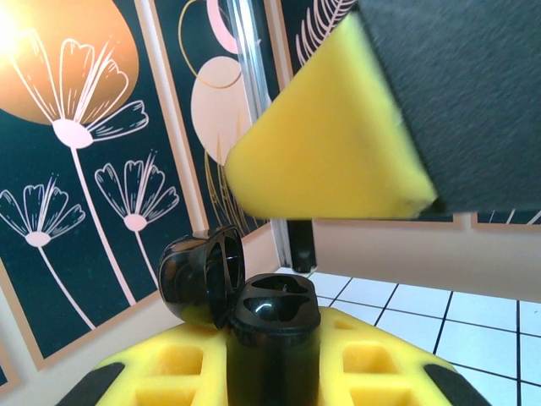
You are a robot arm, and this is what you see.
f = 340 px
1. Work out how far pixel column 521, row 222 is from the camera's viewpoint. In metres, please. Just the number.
0.596
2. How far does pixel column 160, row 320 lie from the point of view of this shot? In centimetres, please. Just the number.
61.8
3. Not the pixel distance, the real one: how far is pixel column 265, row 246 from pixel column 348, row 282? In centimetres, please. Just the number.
24.0
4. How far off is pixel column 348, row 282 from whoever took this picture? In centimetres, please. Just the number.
73.1
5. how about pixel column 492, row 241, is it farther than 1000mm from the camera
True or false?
False.
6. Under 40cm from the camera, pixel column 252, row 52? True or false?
False.
